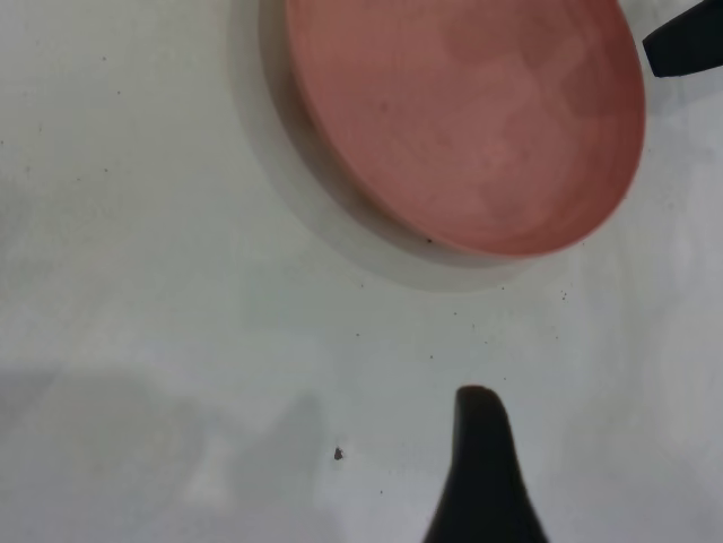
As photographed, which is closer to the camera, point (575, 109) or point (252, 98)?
point (252, 98)

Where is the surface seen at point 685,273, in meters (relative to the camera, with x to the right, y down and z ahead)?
(0.179, -0.004, 0.395)

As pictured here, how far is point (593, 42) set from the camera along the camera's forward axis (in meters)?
0.353

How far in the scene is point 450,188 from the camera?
311 millimetres

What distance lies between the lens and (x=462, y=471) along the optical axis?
9.6 cm

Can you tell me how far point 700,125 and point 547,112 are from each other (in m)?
0.134

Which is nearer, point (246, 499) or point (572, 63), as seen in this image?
point (246, 499)

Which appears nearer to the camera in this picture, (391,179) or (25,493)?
(25,493)

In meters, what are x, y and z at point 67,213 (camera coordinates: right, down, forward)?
(-0.107, -0.024, 0.247)

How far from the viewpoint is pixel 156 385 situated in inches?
9.90

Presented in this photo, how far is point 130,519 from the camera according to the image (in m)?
0.240

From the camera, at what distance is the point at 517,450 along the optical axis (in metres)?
0.320

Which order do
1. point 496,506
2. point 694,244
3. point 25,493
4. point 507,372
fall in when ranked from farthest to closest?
point 694,244
point 507,372
point 25,493
point 496,506

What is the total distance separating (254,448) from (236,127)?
0.127m

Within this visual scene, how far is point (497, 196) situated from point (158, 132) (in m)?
0.153

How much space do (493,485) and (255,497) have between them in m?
0.188

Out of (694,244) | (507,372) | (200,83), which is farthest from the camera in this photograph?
(694,244)

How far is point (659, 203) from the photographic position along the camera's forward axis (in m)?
0.393

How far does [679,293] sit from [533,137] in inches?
5.11

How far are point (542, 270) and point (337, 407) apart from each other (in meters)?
0.130

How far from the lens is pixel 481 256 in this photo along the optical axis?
295mm

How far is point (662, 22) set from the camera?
426 mm

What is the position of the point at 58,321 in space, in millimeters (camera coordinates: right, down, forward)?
(-107, 14, 240)
